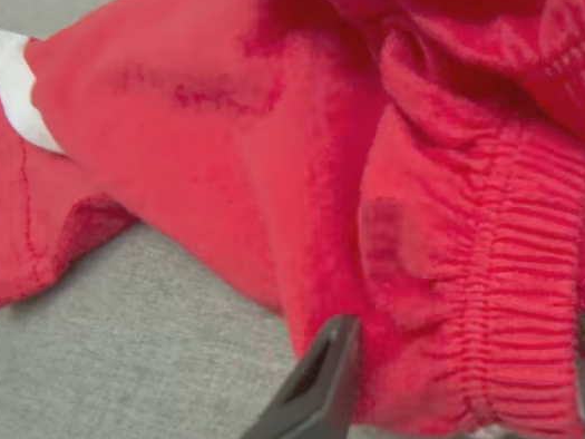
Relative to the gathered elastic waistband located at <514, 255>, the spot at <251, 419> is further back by 1.3 inches.
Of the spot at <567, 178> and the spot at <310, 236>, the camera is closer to the spot at <567, 178>.
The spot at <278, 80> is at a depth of 5.4 inches.
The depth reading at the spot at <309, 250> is 4.6 inches.
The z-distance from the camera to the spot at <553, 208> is 3.5 inches.
